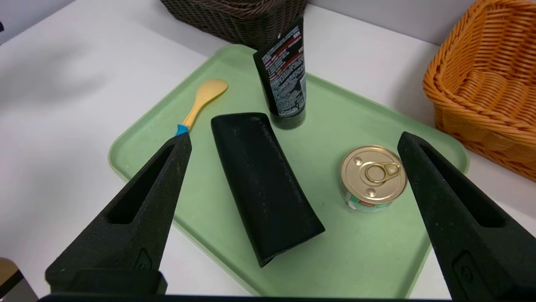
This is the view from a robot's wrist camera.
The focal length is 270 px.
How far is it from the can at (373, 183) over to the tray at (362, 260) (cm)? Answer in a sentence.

A string stretched from the can at (373, 183) to the tray at (362, 260) would measure 7.7 cm.

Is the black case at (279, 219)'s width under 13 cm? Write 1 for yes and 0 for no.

1

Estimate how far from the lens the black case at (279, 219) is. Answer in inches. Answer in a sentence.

Seen from the camera, the black case at (279, 219) lies at a depth of 10.2 in.

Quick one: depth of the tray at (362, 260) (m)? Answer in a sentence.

From where the picture was taken, the tray at (362, 260) is about 0.268 m away.

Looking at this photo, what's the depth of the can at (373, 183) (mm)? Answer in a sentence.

The distance between the lens and the can at (373, 183) is 273 mm.

